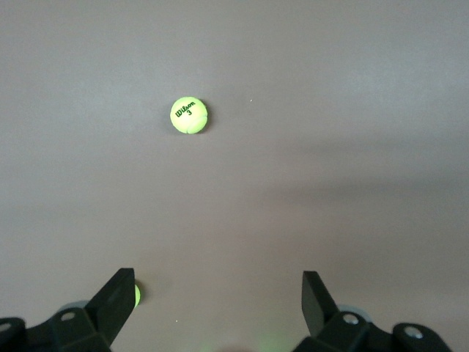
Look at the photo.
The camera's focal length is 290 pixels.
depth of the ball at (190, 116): 518 millimeters
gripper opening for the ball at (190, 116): 70 millimeters
